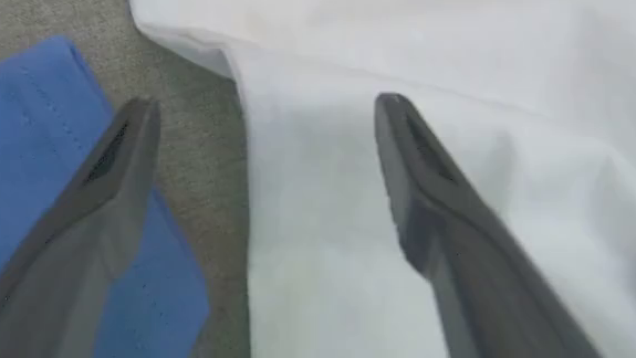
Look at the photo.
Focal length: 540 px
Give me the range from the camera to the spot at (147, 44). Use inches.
5.9 in

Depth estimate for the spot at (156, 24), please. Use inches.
5.8 in

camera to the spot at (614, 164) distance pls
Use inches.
6.6 in

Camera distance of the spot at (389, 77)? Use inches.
6.1 in

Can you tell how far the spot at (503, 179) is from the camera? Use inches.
6.2 in

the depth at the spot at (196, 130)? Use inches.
6.0 in

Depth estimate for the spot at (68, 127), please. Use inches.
5.5 in

